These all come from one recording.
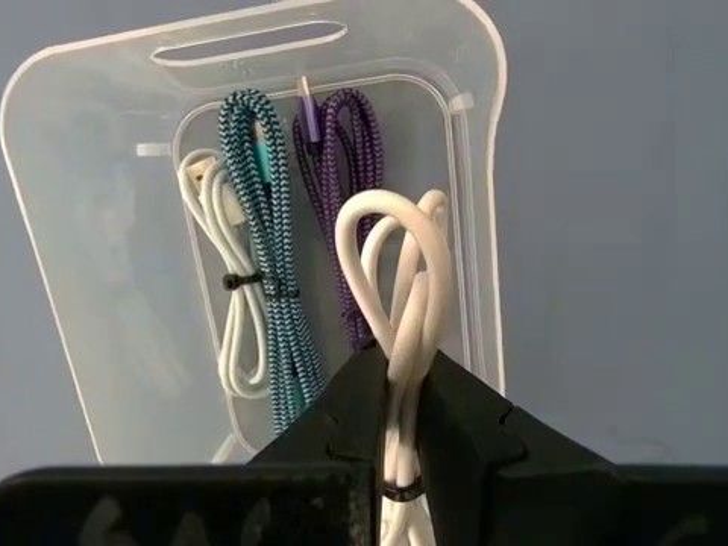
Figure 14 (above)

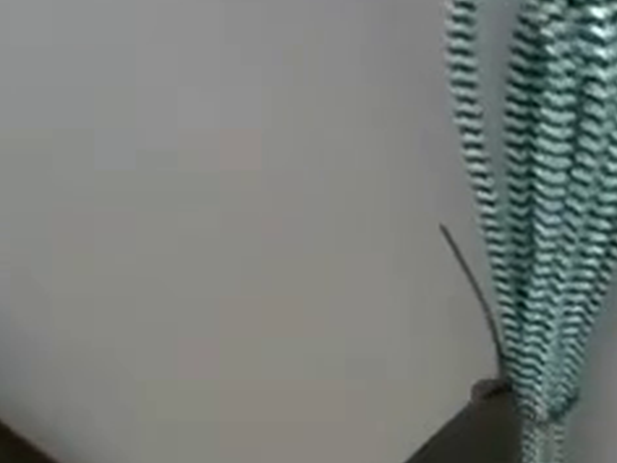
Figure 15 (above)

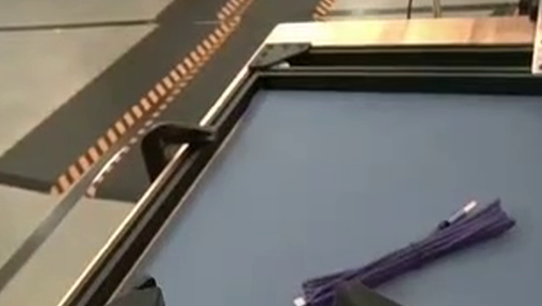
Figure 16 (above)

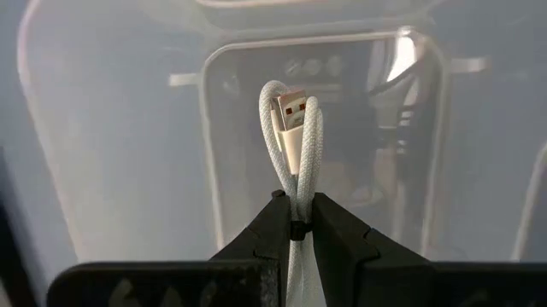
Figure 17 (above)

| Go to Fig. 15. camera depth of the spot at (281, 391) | 190 millimetres |
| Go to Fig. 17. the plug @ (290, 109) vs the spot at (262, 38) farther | the spot at (262, 38) |
